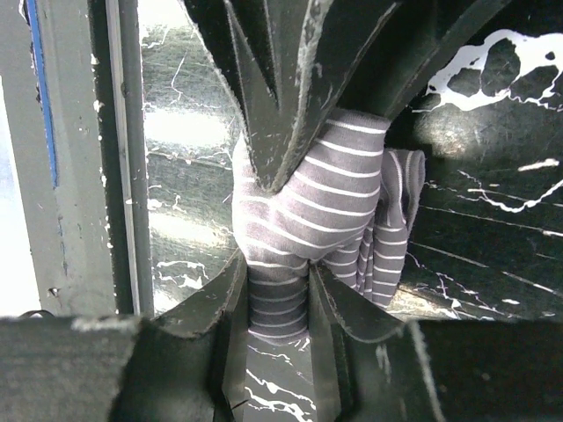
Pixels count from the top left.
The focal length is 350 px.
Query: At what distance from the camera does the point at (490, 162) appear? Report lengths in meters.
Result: 0.123
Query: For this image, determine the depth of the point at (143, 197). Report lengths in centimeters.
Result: 24.1
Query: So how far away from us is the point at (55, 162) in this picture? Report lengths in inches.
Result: 10.3
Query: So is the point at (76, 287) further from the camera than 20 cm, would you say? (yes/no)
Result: Yes.
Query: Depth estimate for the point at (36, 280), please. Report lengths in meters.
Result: 0.322
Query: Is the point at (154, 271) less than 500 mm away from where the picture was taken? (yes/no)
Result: Yes.
